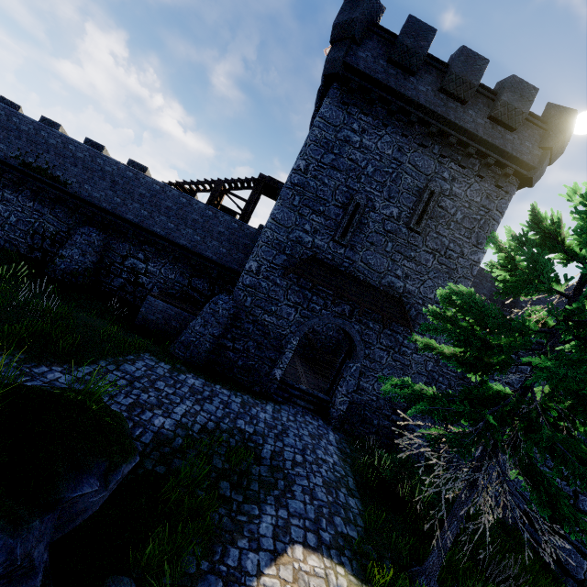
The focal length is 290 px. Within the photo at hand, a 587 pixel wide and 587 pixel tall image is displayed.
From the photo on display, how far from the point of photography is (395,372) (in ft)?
44.8

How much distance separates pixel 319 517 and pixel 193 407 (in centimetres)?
449

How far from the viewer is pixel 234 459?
7656 mm

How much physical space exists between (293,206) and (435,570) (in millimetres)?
12105

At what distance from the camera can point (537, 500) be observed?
5.25 m

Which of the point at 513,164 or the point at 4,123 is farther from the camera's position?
the point at 4,123

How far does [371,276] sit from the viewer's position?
13383 millimetres

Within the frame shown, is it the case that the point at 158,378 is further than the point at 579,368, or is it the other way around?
the point at 158,378

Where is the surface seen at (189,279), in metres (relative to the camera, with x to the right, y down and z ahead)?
(-5.79, -0.79, 16.33)

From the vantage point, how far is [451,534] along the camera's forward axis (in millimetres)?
5766

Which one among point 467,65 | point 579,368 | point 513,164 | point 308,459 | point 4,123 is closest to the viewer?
point 579,368

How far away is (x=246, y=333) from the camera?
12898mm

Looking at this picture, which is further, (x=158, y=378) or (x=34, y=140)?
(x=34, y=140)

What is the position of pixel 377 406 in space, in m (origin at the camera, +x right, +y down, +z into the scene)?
(3.88, 5.24, 13.59)

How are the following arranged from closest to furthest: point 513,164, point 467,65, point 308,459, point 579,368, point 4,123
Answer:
point 579,368, point 308,459, point 467,65, point 513,164, point 4,123

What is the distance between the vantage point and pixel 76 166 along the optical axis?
49.9ft

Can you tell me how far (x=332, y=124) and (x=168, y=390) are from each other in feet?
41.0

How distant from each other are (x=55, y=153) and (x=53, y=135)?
926 mm

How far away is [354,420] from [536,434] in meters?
9.37

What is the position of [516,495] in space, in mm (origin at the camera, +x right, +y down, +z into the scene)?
(3873, 3507, 5090)

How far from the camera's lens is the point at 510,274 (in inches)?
235

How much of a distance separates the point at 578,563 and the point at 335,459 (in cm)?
839

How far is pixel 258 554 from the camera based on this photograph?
5113 mm
